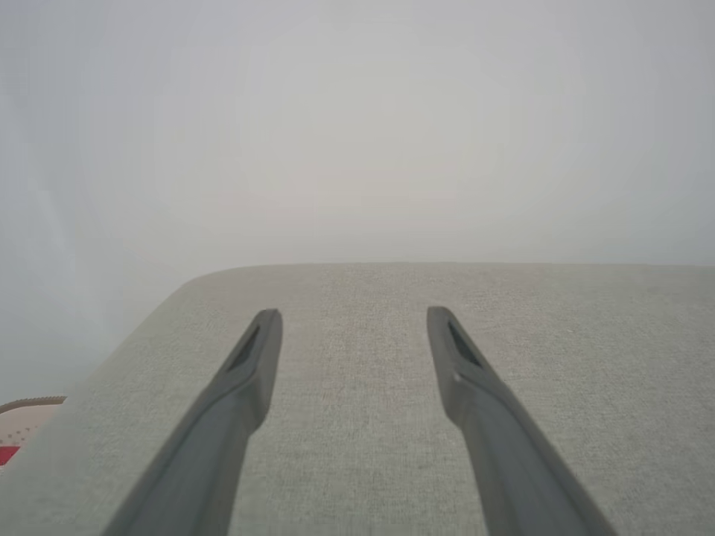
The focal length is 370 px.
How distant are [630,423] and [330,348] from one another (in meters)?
0.222

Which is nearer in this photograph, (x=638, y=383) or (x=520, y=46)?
(x=638, y=383)

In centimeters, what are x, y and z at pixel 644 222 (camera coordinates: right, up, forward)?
(48.1, 7.6, 59.6)

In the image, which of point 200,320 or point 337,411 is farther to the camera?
point 200,320

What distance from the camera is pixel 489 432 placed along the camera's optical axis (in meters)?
0.066

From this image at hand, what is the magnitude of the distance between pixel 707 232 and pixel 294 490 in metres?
0.768

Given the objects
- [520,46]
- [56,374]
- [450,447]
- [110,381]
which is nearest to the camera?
[450,447]

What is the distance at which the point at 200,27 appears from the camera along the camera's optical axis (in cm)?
48.1

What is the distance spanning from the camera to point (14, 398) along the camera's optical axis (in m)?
0.609

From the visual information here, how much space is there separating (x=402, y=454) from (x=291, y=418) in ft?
0.268

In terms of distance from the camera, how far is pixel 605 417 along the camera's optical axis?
0.238m

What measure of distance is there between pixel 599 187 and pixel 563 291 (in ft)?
1.051

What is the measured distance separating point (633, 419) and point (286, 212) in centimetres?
52.1

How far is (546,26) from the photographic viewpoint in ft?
1.501

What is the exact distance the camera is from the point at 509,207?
0.592 m

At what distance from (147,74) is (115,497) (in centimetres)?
53.7

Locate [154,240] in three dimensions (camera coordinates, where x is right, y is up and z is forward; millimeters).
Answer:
(-365, 49, 656)

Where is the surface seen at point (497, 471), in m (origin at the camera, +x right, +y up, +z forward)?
(0.024, -0.034, 0.061)

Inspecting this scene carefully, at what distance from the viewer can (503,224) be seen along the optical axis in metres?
0.607

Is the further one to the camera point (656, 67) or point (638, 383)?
point (656, 67)

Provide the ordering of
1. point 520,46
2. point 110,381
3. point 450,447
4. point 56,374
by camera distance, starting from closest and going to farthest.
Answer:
point 450,447 < point 110,381 < point 520,46 < point 56,374

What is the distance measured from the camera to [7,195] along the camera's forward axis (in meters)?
0.571

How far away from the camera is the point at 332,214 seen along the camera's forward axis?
612mm
